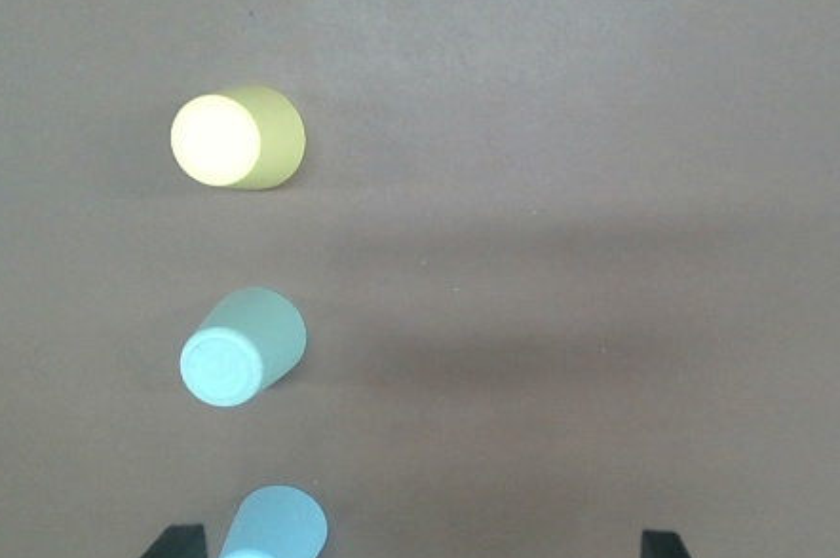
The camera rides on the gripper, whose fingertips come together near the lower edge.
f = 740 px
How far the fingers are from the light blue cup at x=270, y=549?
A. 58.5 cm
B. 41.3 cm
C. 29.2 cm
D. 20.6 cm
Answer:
B
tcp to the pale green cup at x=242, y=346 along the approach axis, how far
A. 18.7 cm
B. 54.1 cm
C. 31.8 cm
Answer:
C
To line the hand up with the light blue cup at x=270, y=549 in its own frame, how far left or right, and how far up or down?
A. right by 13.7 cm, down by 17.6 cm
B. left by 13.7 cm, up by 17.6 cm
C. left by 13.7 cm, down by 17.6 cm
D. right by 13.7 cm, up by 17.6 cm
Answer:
C
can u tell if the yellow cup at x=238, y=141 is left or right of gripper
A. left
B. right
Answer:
A
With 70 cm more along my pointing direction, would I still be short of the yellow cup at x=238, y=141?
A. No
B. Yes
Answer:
A
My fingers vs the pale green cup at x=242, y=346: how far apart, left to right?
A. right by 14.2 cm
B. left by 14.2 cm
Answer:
B
